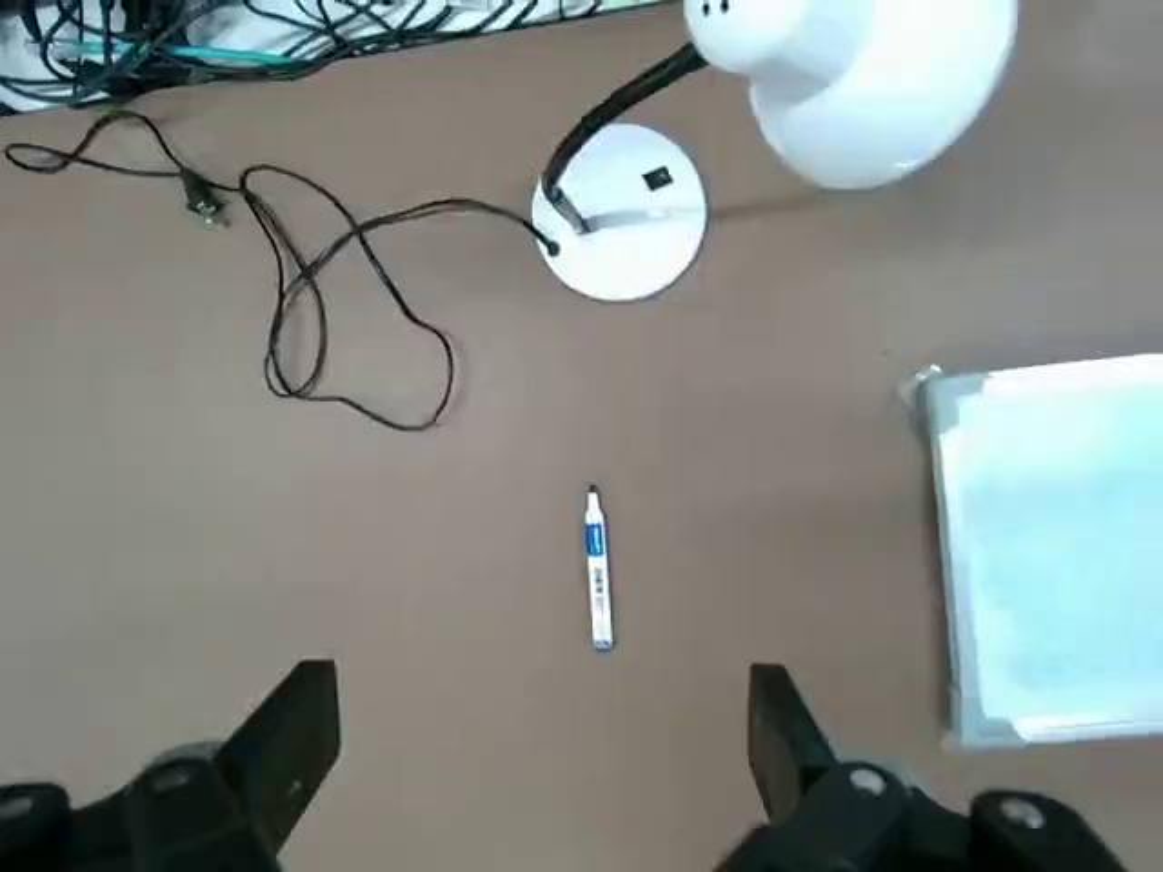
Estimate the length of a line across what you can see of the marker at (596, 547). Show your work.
Physical size ≈ 13.7 cm
Edges: (592, 485), (603, 650)
Size in the image = √((603 - 592)² + (650 - 485)²) = 165 px
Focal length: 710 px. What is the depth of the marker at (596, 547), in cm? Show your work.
Distance from the camera = focal length × physical size / size in the image = 710 × 13.7 / 165 = 59.0 cm
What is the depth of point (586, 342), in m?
0.583
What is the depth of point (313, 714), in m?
0.128
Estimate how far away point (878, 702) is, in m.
0.575
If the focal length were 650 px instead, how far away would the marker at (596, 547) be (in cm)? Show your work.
Distance from the camera = focal length × physical size / size in the image = 650 × 13.7 / 165 = 54.0 cm
